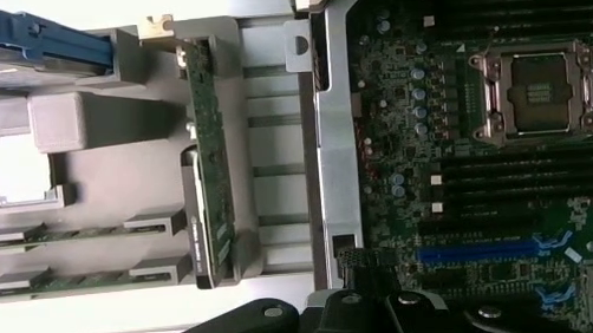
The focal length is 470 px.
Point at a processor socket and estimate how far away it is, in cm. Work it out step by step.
Pixel: (538, 85)
Edges: (534, 45), (540, 142)
Apparent span = √((540 − 534)² + (142 − 45)²) = 97 px
Actual span ≈ 7.3 cm
Depth = focal length × actual span ÷ apparent span = 470 × 7.3 ÷ 97 = 35.4 cm
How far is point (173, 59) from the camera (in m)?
0.361
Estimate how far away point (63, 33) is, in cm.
26.7
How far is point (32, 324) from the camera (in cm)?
36.9
